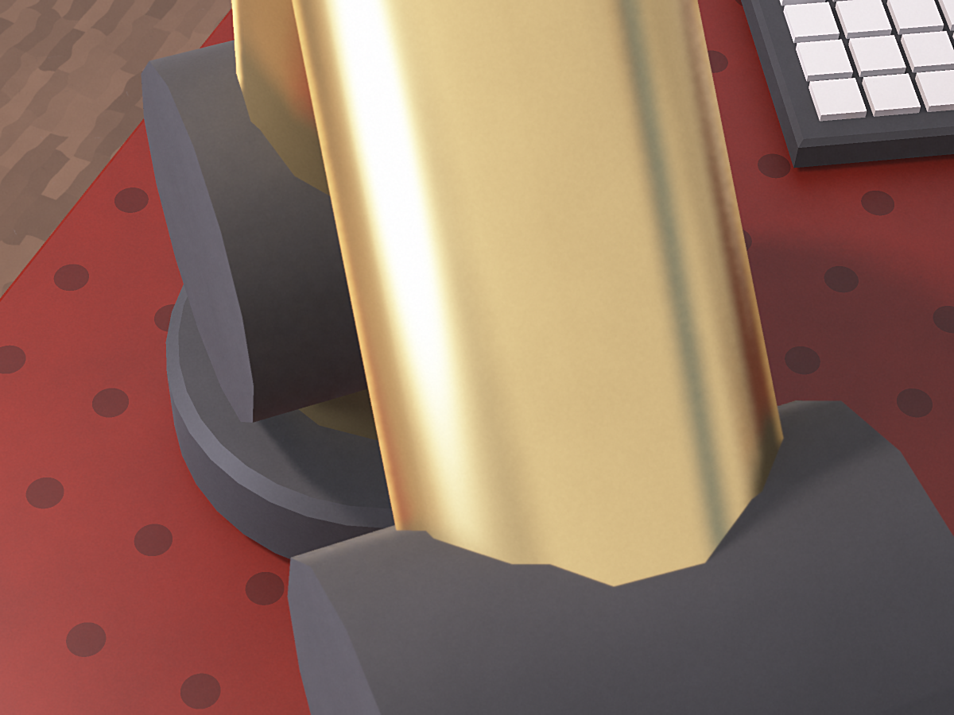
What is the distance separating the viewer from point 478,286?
1.230ft

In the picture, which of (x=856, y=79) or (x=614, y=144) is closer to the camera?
(x=614, y=144)

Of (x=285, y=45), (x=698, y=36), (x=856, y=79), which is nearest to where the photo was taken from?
(x=698, y=36)

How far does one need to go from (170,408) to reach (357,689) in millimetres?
292

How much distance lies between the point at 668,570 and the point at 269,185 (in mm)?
188

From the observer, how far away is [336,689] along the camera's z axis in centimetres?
39.7

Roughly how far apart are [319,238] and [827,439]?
0.17 meters

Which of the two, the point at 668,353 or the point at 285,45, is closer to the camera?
the point at 668,353

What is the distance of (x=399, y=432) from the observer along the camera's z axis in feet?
1.29

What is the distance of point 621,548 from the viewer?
1.222ft

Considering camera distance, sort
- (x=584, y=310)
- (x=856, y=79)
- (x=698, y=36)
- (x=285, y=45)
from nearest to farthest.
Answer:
1. (x=584, y=310)
2. (x=698, y=36)
3. (x=285, y=45)
4. (x=856, y=79)

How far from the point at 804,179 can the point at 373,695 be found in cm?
40.1

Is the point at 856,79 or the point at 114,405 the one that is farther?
the point at 856,79

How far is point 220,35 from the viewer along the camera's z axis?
0.75 metres

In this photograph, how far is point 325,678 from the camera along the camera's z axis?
40.7 cm

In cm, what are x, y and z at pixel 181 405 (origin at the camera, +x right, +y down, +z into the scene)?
(-8.6, 1.4, 61.3)

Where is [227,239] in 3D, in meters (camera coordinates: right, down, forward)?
(-0.061, -0.029, 0.516)

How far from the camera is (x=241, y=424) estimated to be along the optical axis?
60.6 centimetres

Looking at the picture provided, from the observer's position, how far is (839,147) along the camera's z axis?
713mm

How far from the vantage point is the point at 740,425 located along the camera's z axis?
15.14 inches

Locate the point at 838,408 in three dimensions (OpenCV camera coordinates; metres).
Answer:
(0.070, 0.010, 0.408)

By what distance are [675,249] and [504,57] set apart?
0.05 meters

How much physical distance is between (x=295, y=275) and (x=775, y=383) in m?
0.20
